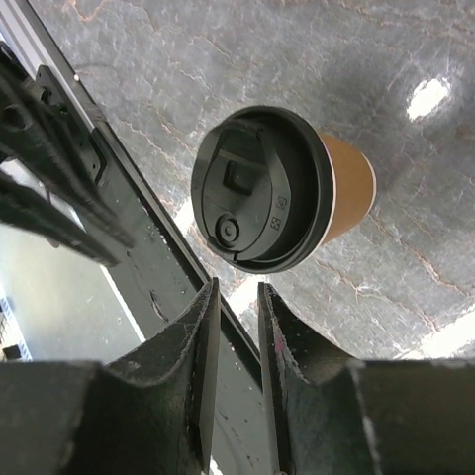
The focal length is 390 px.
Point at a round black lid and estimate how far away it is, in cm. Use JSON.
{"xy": [261, 188], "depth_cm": 18.7}
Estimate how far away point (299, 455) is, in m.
0.068
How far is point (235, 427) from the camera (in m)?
0.380
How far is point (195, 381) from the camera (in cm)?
9.3
